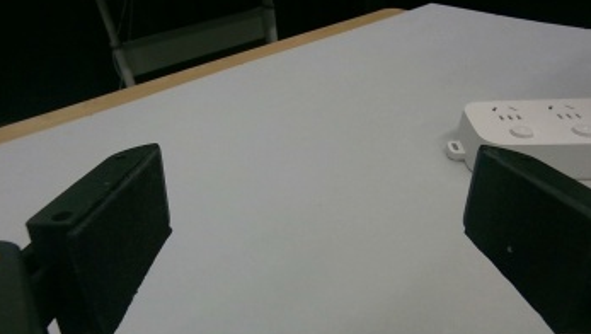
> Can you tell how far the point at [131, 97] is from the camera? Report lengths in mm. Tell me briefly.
The point at [131, 97] sits 490 millimeters from the camera.
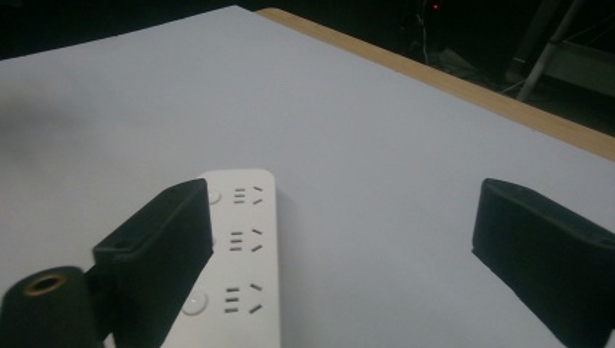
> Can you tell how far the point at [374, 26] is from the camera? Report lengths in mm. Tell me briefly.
The point at [374, 26] sits 1778 millimeters from the camera.
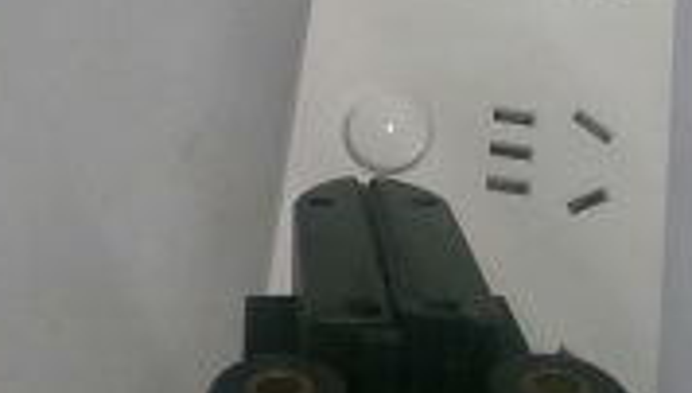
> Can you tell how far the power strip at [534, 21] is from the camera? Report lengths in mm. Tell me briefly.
The power strip at [534, 21] sits 158 millimeters from the camera.
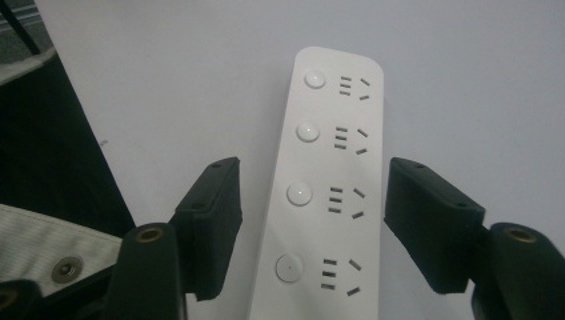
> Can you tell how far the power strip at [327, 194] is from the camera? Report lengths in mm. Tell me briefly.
The power strip at [327, 194] sits 174 millimeters from the camera.
